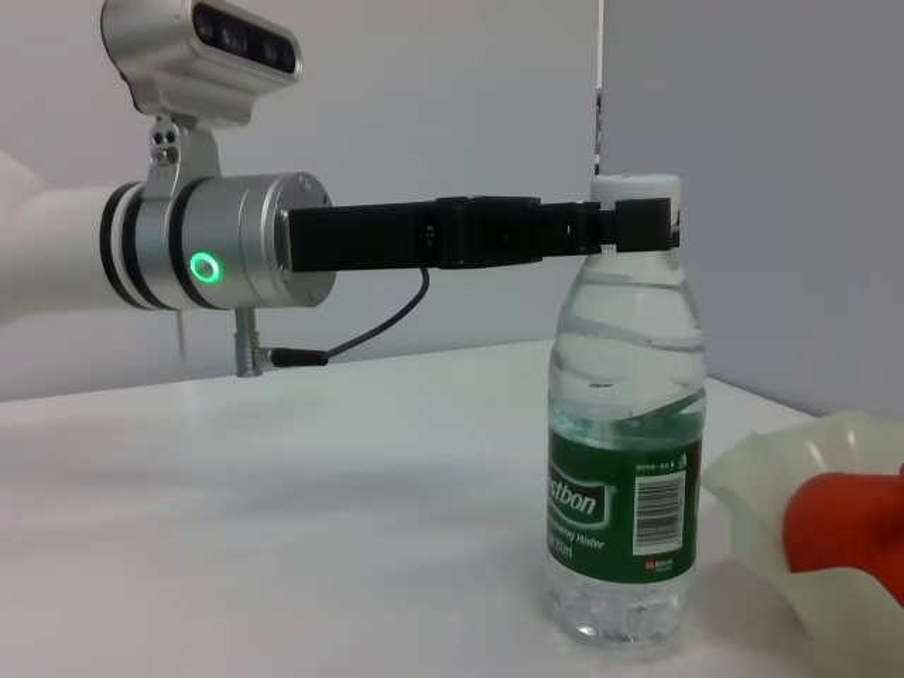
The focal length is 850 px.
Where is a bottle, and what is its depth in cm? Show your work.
Position in the image: (626, 366)
Endpoints: (623, 644), (630, 177)
Apparent span = √((630 − 623)² + (644 − 177)²) = 467 px
Physical span ≈ 17.0 cm
Distance = focal length × physical span ÷ apparent span = 850 × 17.0 ÷ 467 = 30.9 cm
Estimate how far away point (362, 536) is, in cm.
43.7
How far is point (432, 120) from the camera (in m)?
0.77
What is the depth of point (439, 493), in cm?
49.1
